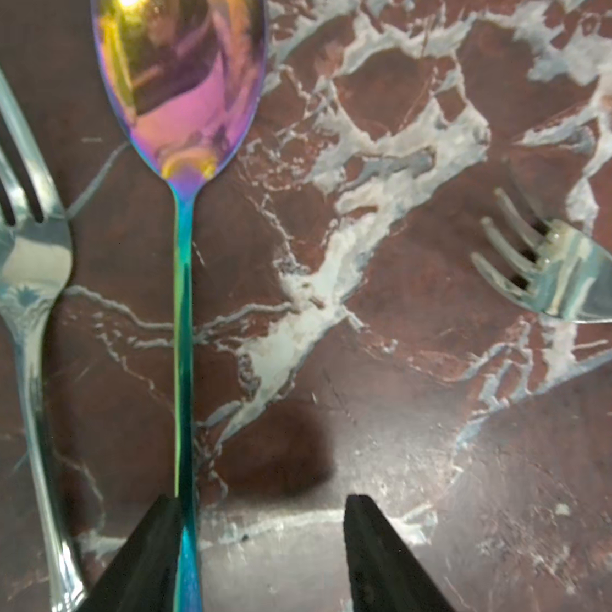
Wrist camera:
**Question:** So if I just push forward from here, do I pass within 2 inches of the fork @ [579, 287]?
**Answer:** no

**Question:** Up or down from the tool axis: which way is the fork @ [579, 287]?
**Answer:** up

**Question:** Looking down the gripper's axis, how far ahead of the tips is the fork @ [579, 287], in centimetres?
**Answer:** 3.5 centimetres

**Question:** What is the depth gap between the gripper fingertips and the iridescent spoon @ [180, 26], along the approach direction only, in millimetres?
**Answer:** 37 millimetres

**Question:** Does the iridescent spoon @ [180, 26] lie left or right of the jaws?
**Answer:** left

